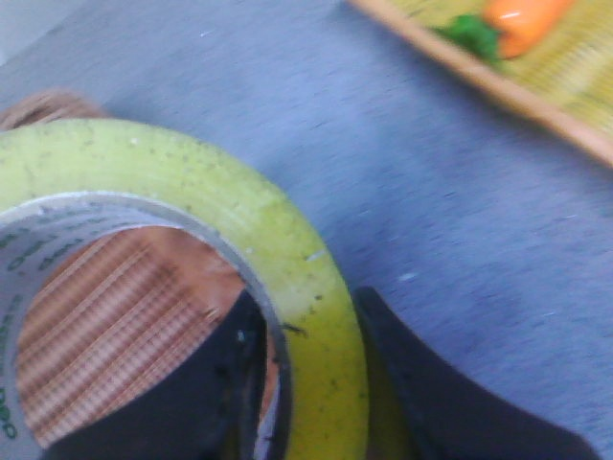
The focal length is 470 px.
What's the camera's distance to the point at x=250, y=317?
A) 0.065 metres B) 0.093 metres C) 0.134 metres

B

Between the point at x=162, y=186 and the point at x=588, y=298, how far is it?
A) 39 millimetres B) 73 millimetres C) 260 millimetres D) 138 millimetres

C

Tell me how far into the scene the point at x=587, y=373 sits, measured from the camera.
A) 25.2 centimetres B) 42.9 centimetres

A

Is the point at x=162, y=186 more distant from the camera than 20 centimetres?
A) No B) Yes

A

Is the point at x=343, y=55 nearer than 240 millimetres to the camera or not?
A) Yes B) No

B

